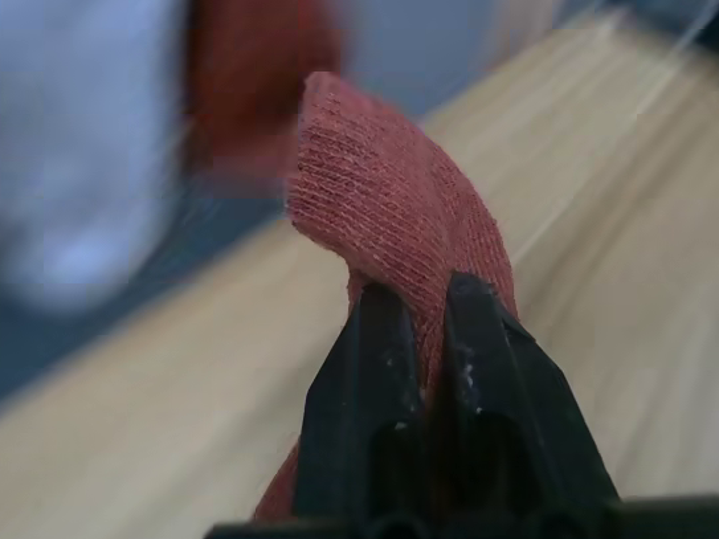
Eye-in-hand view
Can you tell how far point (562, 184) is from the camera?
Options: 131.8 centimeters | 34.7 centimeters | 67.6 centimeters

34.7 centimeters

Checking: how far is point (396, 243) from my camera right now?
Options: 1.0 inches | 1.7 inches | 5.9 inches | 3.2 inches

3.2 inches

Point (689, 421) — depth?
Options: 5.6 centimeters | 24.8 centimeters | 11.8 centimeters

24.8 centimeters

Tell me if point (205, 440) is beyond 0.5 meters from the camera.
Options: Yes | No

No

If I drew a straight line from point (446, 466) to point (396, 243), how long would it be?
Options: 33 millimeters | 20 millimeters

33 millimeters

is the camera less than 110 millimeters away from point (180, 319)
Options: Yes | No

No

